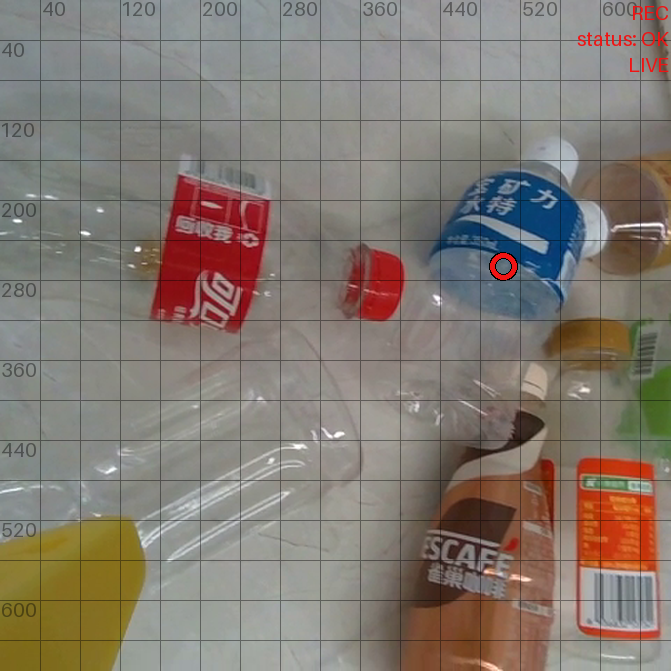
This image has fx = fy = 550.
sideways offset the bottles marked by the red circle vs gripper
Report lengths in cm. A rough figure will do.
4cm to the right
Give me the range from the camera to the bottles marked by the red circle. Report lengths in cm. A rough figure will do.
24cm
